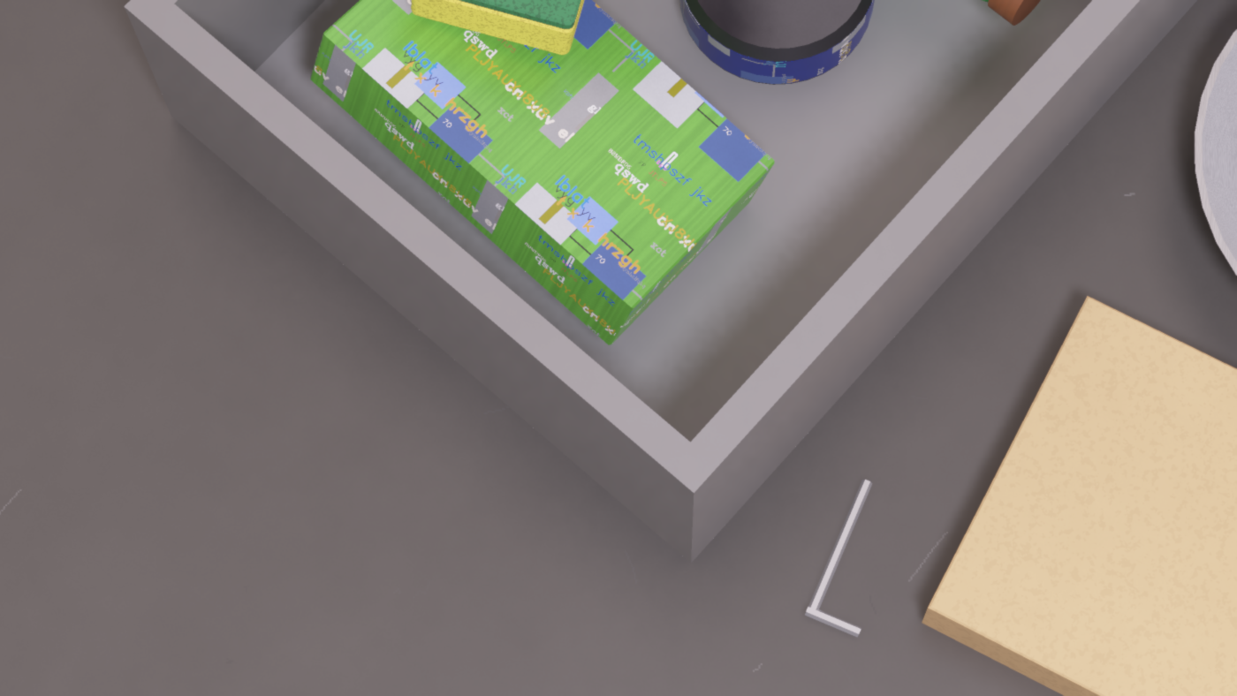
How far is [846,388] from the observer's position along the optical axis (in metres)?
1.264

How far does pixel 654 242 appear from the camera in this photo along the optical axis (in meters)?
1.225

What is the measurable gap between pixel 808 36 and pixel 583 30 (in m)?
0.097

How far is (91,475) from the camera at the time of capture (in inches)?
49.74

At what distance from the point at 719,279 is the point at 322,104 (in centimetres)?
18.9

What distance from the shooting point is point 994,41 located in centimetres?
131.1

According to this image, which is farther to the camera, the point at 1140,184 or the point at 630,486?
the point at 1140,184

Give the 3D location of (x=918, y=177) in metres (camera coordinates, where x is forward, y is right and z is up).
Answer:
(1.293, 0.129, 0.073)

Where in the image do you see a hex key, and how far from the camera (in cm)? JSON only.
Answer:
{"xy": [833, 565], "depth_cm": 124.4}

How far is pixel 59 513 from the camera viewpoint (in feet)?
4.130

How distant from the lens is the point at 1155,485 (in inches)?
48.16

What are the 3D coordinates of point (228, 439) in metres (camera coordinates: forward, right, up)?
(1.267, -0.164, -0.038)

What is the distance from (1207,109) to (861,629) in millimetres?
260

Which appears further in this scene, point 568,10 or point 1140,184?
point 1140,184

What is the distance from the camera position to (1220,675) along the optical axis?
47.26 inches

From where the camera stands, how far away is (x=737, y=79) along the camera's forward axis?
51.48 inches

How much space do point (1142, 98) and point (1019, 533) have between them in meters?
0.213
